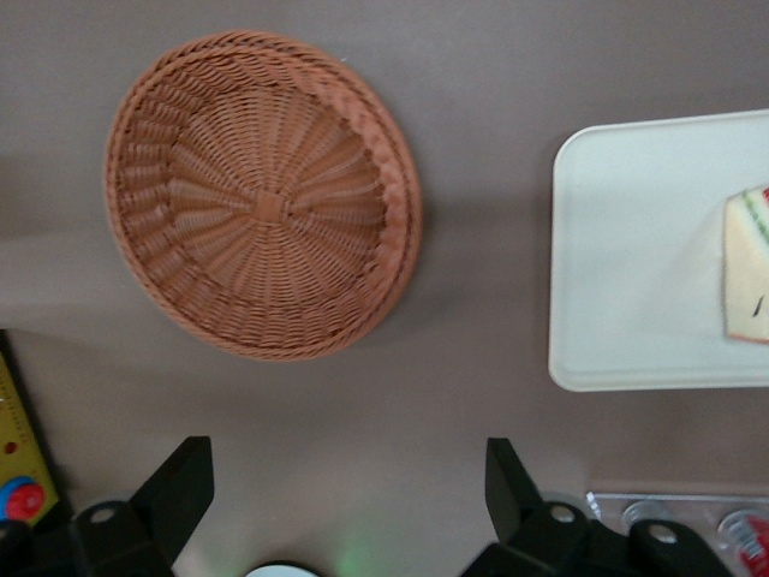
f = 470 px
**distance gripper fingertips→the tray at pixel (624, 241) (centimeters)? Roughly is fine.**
38 cm.

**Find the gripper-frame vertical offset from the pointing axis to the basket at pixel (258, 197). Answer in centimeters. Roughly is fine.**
Up 10 cm.

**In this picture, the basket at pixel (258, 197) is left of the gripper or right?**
Left.

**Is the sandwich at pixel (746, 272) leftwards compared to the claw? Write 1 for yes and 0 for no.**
0

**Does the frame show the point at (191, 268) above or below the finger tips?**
Above.

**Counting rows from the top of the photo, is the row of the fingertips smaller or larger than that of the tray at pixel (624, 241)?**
Larger.

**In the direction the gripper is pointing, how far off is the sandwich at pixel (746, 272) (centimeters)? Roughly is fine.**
27 cm.

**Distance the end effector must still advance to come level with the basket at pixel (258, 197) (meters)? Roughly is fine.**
0.31 m.

